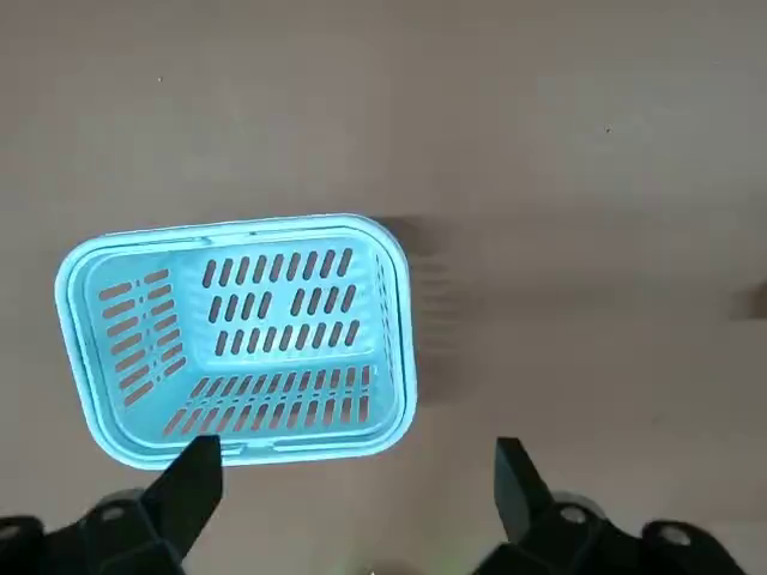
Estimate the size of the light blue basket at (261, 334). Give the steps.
Physical size: about 32.2 cm
Edges: (69, 356), (411, 330)
Apparent size = sqrt((411 - 69)^2 + (356 - 330)^2) = 343 px
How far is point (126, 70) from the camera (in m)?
0.543
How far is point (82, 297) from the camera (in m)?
0.433
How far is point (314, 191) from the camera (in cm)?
57.5
